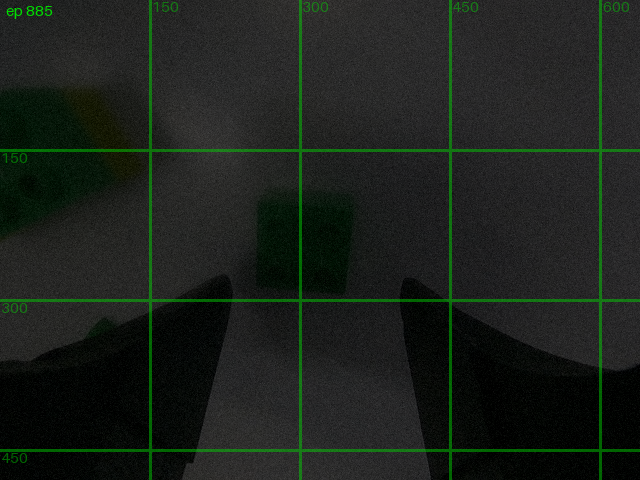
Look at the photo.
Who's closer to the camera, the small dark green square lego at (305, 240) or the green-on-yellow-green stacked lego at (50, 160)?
The green-on-yellow-green stacked lego, by the look of it.

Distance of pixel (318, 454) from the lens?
Estimated at 18.9 cm.

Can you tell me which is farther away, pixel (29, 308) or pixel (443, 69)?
I think pixel (29, 308).

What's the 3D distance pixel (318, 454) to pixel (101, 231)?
Somewhere around 14.1 cm.

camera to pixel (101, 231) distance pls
Roughly 15.1 cm from the viewpoint.

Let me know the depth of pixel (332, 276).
It's about 13.4 cm away.

